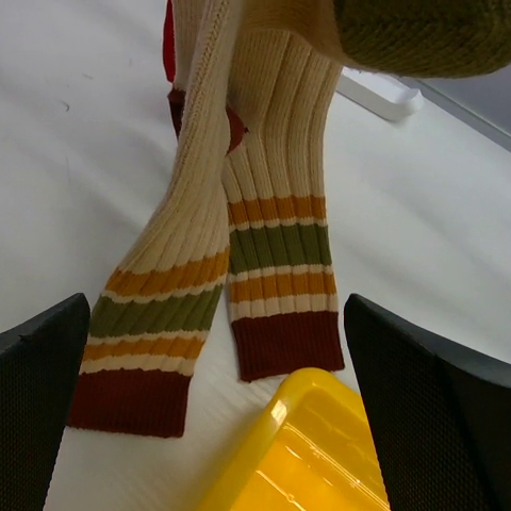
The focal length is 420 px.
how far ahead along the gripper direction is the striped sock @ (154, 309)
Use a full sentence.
Ignoring sideways offset, the striped sock @ (154, 309) is ahead of the fingertips along the approach axis by 2.8 cm.
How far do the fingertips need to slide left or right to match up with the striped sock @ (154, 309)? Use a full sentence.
The left/right gap between the gripper fingers and the striped sock @ (154, 309) measures 3.0 cm to the left.
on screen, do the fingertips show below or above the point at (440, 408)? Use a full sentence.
The fingertips appear above the point at (440, 408) in the picture.
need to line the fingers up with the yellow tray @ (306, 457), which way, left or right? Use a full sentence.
With respect to the fingers, the yellow tray @ (306, 457) is located on the right.
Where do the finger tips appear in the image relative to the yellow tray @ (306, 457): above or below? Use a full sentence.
In the image, the finger tips are above the yellow tray @ (306, 457).
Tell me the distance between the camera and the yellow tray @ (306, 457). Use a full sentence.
The yellow tray @ (306, 457) appears at a camera distance of 24.6 cm.
